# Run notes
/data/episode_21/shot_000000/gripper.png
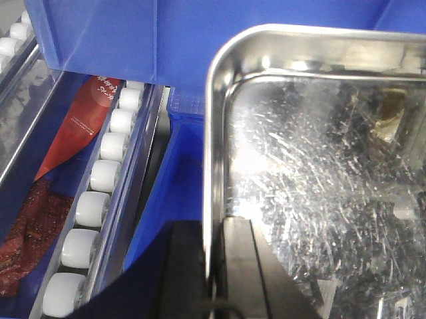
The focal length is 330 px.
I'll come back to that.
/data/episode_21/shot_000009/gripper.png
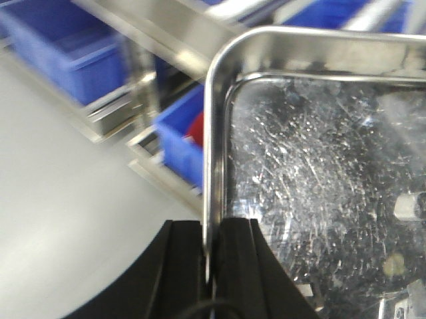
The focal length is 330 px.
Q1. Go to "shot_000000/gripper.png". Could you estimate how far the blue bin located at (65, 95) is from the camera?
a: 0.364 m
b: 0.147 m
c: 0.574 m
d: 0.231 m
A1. a

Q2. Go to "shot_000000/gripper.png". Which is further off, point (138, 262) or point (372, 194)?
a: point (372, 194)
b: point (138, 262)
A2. a

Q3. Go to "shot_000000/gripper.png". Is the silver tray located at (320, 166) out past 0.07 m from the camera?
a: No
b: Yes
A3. b

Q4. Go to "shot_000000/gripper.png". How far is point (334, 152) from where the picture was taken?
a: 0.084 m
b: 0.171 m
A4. b

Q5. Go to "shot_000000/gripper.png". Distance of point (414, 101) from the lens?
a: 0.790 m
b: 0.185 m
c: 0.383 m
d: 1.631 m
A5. b

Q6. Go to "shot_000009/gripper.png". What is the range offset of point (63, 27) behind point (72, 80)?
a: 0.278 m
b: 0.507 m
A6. a

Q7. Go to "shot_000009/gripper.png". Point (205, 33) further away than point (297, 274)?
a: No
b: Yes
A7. b

